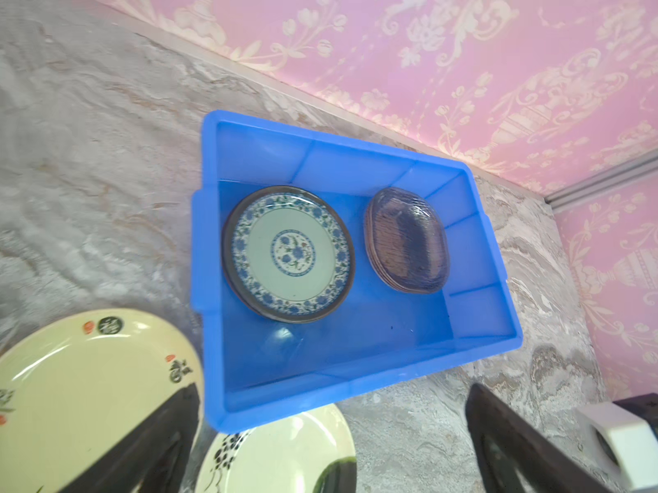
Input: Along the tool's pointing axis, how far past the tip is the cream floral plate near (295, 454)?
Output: Roughly 9.8 cm.
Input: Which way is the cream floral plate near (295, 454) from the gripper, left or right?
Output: Left.
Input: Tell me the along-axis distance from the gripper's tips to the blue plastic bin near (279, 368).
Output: Roughly 14.5 cm.
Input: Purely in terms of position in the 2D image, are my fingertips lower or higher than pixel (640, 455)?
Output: Higher.
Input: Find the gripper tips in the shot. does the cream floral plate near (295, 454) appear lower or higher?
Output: Lower.
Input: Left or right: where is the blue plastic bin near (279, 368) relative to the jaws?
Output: Left.
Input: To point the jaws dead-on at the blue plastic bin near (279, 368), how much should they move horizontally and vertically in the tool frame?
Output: Left 5.4 cm / down 15.5 cm.
